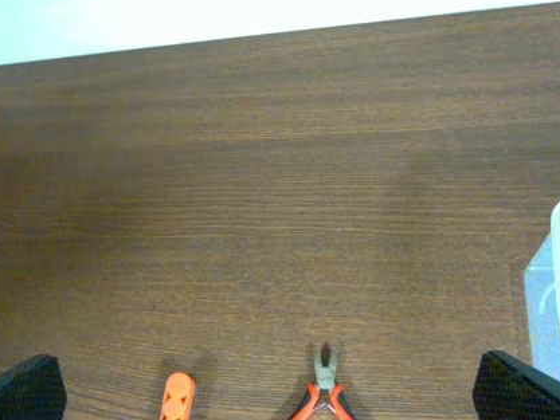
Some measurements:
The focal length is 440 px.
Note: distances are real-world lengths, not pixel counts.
The point at (140, 216) lies at a distance from the point at (83, 91) of about 8.1 in.
From the lens, the point at (140, 216) is about 16.7 in away.
The z-distance from the camera to the point at (83, 91) is 20.6 in.
